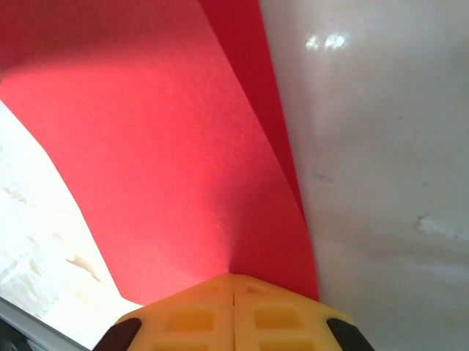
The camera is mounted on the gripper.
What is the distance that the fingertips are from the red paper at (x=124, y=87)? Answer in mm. 69
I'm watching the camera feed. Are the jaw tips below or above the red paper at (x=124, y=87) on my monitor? below
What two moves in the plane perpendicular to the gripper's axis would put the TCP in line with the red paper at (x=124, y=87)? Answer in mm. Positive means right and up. [-30, 61]
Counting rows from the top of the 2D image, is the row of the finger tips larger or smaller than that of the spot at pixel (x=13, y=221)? larger
